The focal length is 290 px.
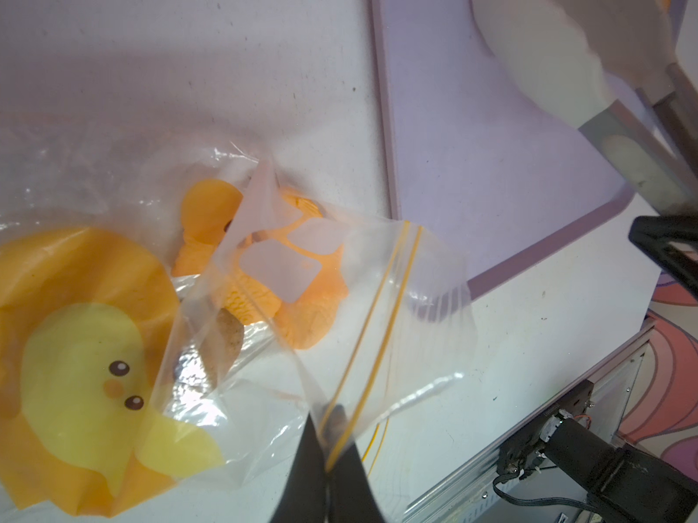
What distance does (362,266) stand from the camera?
18.3 cm

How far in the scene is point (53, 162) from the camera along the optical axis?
0.100 m

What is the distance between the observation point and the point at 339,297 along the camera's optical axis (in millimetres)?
177

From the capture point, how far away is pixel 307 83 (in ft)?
0.453

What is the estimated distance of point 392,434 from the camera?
10.83 inches

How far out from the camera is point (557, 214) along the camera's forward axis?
291mm

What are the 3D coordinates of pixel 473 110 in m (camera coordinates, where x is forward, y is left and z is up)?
(0.196, -0.079, 0.092)

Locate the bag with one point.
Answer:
(402, 280)

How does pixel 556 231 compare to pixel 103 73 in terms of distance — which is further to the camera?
pixel 556 231

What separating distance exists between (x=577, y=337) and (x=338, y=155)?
1.417 feet

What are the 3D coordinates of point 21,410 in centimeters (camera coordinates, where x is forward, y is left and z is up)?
(10.4, 12.8, -5.5)

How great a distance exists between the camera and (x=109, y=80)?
101mm

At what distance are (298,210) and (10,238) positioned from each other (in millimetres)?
115

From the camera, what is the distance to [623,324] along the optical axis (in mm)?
503

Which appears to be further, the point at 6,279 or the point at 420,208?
the point at 420,208

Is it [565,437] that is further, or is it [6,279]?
[565,437]

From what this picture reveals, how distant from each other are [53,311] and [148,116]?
0.079m
